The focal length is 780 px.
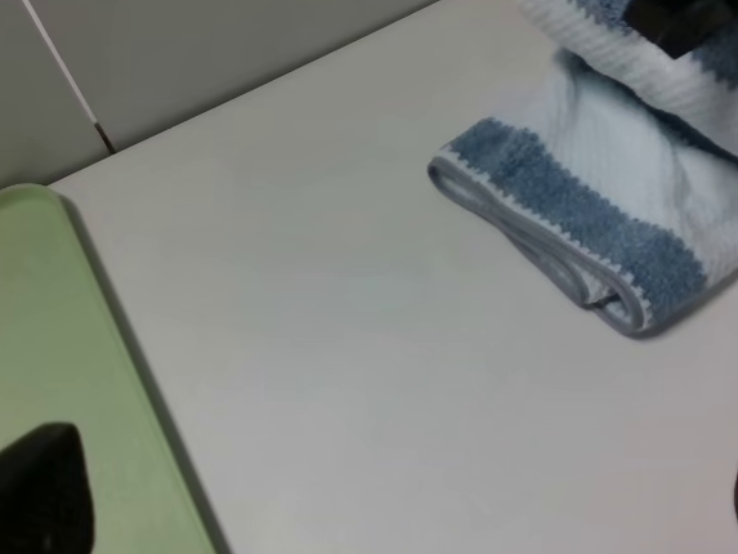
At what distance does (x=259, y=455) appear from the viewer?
0.46m

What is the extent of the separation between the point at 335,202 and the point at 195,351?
0.14 metres

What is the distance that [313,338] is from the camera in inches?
19.43

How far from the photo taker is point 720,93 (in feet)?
1.45

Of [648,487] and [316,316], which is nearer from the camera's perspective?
[648,487]

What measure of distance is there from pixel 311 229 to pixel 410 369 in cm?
12.8

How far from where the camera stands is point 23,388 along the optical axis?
1.604 feet

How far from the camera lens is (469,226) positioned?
527mm

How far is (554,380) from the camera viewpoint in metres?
0.46

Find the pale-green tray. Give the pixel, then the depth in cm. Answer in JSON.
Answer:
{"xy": [30, 339], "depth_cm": 51.0}

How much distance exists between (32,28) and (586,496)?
43.7 centimetres

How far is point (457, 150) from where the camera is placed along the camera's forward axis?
1.617 feet

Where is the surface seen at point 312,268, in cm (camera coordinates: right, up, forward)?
(-3.8, 0.6, 52.3)

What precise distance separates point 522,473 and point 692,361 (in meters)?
0.12

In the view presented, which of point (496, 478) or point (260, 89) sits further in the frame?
point (260, 89)

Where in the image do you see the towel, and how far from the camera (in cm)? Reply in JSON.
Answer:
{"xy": [609, 209], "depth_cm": 47.2}

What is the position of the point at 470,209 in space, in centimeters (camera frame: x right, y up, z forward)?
(6.9, 4.6, 52.9)

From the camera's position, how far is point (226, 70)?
1.973 ft

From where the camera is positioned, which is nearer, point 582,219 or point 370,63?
point 582,219
